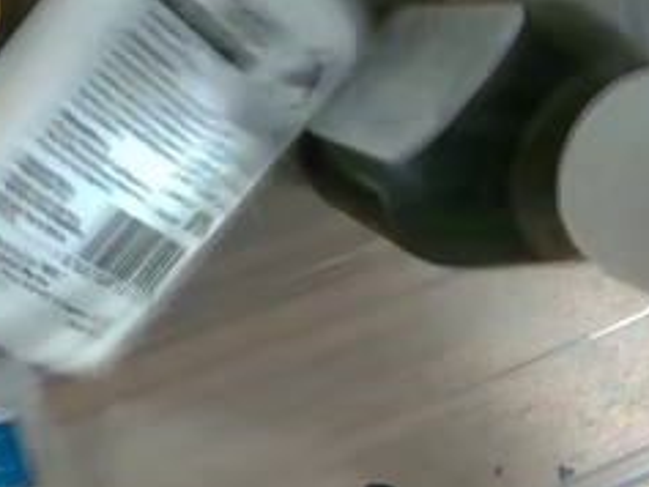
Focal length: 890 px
The z-distance from the camera to point column 354, row 346 is twenty-three centimetres.
The 3D distance between point column 417, row 170 and point column 581, row 324 comes to twelve centimetres.
A straight line from point column 644, row 138 to point column 409, row 157 would be four centimetres long.
Of point column 417, row 170 and point column 581, row 324, the camera is farther from point column 581, row 324.
The scene depth at point column 176, row 258 is seventeen centimetres.
Measured from the camera, point column 644, row 138 is twelve centimetres away.
